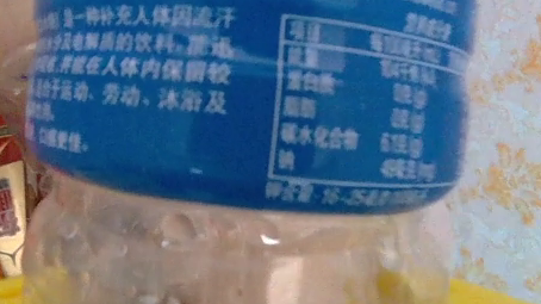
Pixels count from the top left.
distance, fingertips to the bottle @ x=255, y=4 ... 6.0 cm.
